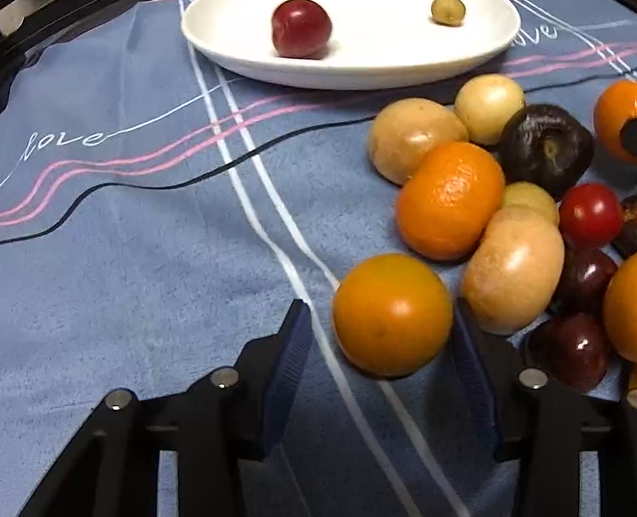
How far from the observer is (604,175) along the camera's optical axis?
15.2 centimetres

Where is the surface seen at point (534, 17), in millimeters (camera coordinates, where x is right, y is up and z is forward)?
(194, 221, 247)

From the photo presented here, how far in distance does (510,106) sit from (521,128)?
1.9cm

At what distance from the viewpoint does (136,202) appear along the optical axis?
0.16 meters

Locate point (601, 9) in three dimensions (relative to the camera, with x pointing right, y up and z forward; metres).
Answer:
(0.322, 0.285, 0.263)

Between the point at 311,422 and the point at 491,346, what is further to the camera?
the point at 311,422

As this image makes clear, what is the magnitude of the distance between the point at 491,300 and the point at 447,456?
53mm

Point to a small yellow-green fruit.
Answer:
(447, 9)

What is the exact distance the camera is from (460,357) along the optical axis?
3.96 inches

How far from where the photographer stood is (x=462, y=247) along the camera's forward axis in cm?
12.1

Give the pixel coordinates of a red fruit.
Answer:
[300, 28]

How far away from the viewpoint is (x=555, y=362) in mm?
96

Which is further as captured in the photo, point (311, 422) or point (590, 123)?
point (590, 123)

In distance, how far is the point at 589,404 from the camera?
6.4 cm

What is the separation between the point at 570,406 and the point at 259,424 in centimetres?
6.5

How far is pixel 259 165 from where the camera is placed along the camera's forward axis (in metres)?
0.18

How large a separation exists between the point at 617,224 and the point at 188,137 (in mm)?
218

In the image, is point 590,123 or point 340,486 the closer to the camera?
point 340,486

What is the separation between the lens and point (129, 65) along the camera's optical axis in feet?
0.80

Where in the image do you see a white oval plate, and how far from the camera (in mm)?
(366, 65), 159 mm

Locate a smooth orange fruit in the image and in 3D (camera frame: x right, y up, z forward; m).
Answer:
(392, 314), at (0.020, -0.016, 0.101)
